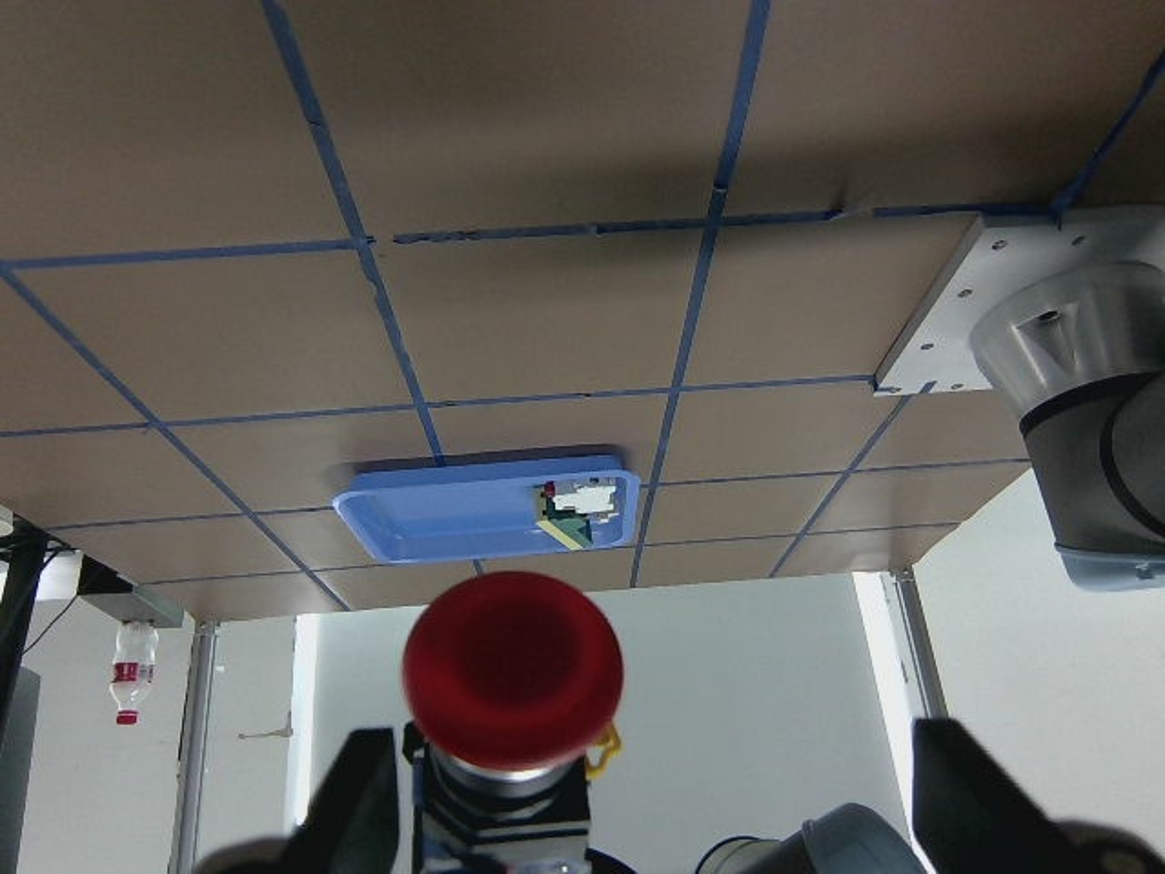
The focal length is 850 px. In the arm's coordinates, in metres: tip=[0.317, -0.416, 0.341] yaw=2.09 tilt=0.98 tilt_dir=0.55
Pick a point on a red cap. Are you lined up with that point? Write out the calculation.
Red cap: at (512, 656)
Going straight down, the gripper lands: above the image
Offset right in the image ≈ -0.025 m
Offset up in the image ≈ 0.011 m (measured parallel to the ground, though from here the point appears below the landing spot)
Image right, in the arm's axes = (cos(yaw), sin(yaw)) = (cos(2.09), sin(2.09)) = (-0.496, 0.868)
Image up, in the arm's axes = (-sin(yaw), cos(yaw)) = (-0.868, -0.496)
Move = offset right × image right + offset up × image up = -0.025 × (-0.496, 0.868) + 0.011 × (-0.868, -0.496) = (0.003, -0.027) m
Target = tip + move = (0.317, -0.416) + (0.003, -0.027) = (0.320, -0.443) m
Length of the move = √(0.003² + (-0.027)²) = 0.027 m
Lined up (within 0.02 m)? 0.027 ≥ 0.02, so no
